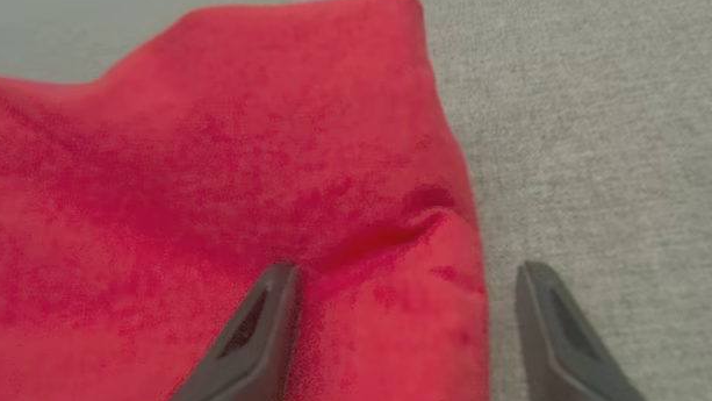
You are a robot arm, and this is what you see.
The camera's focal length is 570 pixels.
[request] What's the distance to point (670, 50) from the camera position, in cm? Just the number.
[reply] 13.4
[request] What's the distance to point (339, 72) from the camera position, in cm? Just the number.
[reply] 10.3
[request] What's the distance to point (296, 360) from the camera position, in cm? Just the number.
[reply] 9.2
